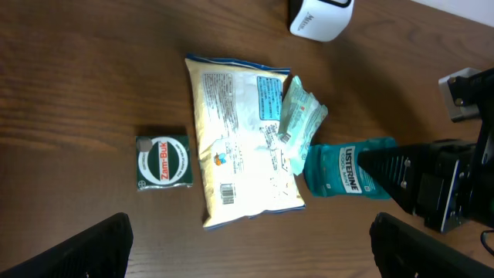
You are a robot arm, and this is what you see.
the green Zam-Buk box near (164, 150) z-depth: 29.4 cm
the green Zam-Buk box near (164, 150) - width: 6.0 cm
